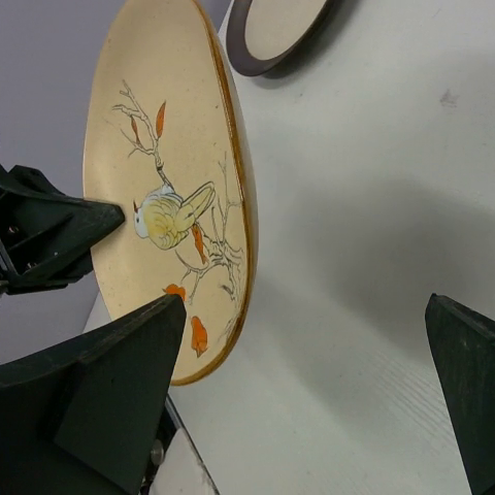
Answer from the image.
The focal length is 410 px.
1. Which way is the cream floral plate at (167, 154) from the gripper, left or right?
left
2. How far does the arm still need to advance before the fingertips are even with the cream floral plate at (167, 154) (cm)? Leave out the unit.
9.2
